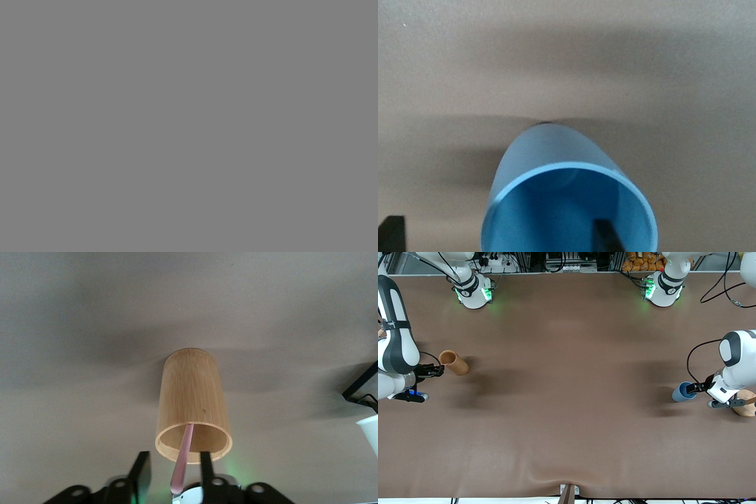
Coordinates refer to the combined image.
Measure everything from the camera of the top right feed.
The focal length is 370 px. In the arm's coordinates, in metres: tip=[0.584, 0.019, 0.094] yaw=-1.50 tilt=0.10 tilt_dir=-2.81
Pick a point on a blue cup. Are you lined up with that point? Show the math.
Blue cup: at (547, 166)
Spot straight below the gripper: (499, 234)
Error right in the picture ≈ 0.022 m
Error up in the picture ≈ 0.038 m
Picture right, in the arm's axes = (cos(yaw), sin(yaw)) = (cos(-1.50), sin(-1.50)) = (0.071, -0.997)
Picture up, in the arm's axes = (-sin(yaw), cos(yaw)) = (0.997, 0.071)
Move = error right × picture right + error up × picture up = 0.022 × (0.071, -0.997) + 0.038 × (0.997, 0.071) = (0.039, -0.019) m
Target = tip + move = (0.584, 0.019) + (0.039, -0.019) = (0.623, 0.000) m
Length of the move = √(0.039² + (-0.019)²) = 0.043 m
Lined up (within 0.02 m)? 0.043 ≥ 0.02, so no
